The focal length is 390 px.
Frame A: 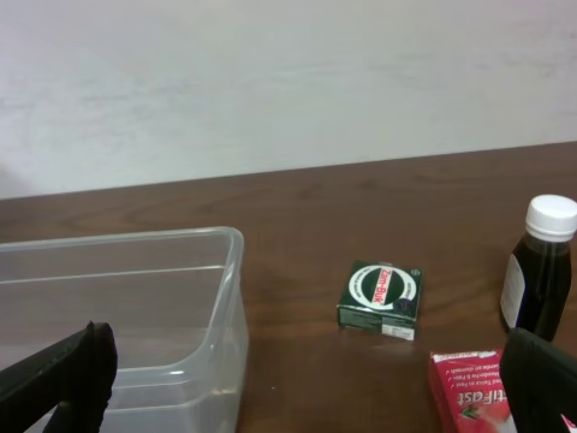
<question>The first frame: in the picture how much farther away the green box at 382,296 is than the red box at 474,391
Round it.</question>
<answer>9 centimeters.</answer>
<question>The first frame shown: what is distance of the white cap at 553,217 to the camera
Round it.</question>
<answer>24 centimeters.</answer>
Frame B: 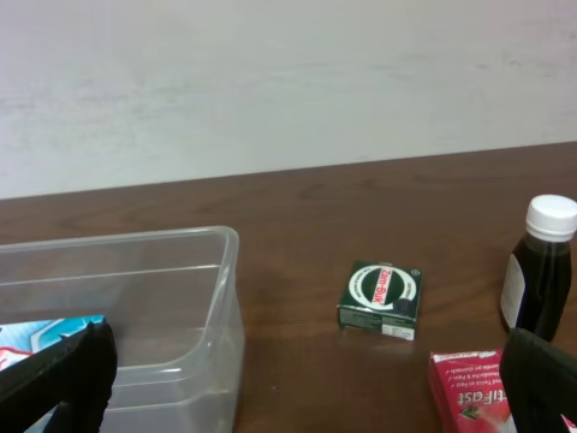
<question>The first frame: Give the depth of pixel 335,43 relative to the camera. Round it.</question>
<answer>52 centimeters.</answer>
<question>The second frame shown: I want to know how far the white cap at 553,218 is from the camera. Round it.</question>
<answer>24 centimeters.</answer>
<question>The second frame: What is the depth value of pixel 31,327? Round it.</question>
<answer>32 centimeters.</answer>
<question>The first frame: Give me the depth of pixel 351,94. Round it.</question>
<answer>55 centimeters.</answer>
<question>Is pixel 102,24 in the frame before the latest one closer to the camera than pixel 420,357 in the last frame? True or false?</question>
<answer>False.</answer>
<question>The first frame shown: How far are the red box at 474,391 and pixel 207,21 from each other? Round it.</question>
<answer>50 centimeters.</answer>
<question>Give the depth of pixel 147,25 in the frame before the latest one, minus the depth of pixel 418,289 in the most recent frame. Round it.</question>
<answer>19 centimeters.</answer>
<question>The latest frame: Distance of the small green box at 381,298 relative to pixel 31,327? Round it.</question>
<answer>28 centimeters.</answer>
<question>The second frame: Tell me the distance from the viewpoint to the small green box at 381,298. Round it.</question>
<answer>31 centimeters.</answer>
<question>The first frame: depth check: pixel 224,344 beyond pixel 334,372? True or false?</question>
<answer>False.</answer>
